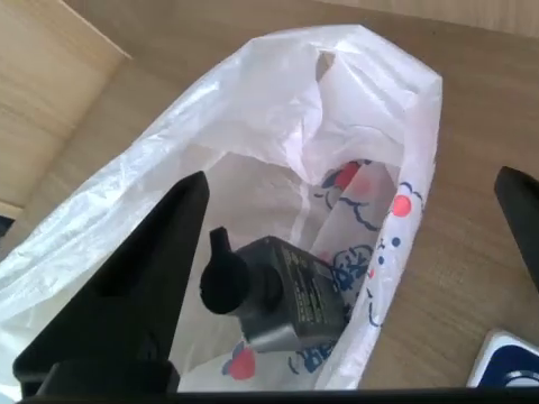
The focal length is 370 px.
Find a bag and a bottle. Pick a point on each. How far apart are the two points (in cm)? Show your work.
Bag: pixel (303, 124), depth ≈ 26.4 cm
Bottle: pixel (268, 285), depth ≈ 19.8 cm
Offset across the image ≈ 10.3 cm
Depth offset = 26.4 - 19.8 = 6.6 cm
Straight-line distance = √(offset across the image² + depth offset²) = √(10.3² + 6.6²) = 12.2 cm
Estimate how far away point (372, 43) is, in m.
0.189
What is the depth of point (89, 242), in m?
0.220
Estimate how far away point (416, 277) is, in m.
0.278
